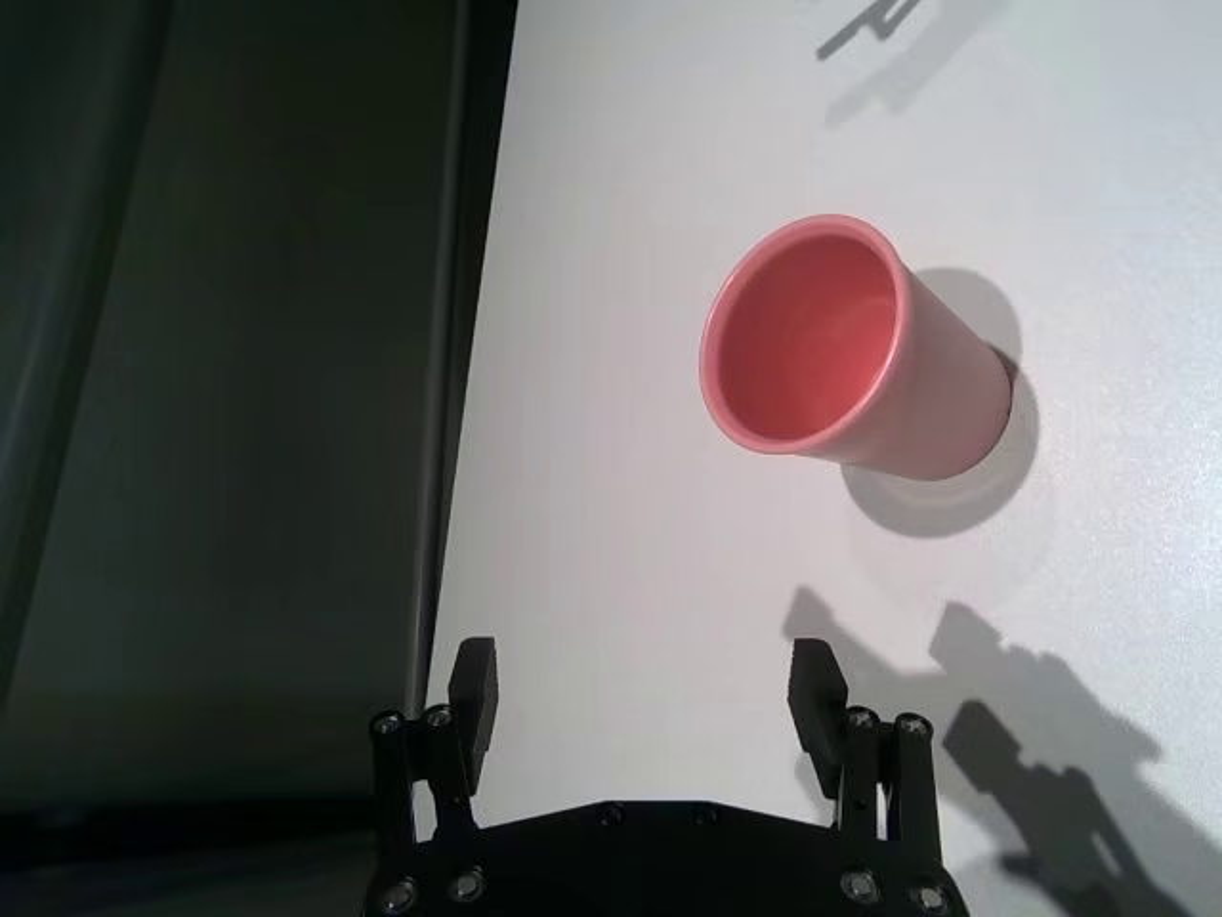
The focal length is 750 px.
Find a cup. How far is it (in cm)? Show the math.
Position in the image: (852, 363)
Edge pixels: (706, 318), (1015, 371)
Size in the image = √((1015 − 706)² + (371 − 318)²) = 314 px
Real size ≈ 10.2 cm
Distance from the camera = focal length × real size ÷ size in the image = 750 × 10.2 ÷ 314 = 24.4 cm
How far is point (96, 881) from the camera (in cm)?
61.6
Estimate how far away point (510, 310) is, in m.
0.49
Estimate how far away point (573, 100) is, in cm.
49.0
